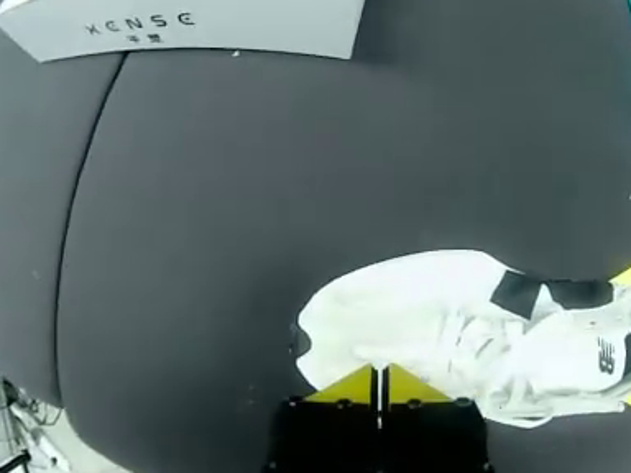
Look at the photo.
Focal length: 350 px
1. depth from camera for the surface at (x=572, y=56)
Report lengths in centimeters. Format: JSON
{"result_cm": 24.9}
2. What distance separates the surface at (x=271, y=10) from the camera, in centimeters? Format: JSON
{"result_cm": 20.5}
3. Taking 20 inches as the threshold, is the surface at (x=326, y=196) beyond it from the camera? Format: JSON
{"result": false}
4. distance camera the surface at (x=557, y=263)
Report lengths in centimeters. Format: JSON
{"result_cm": 23.2}
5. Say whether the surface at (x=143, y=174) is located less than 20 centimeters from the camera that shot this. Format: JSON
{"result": false}
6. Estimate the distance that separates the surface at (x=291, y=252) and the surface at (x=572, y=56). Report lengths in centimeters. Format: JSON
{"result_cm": 34.0}
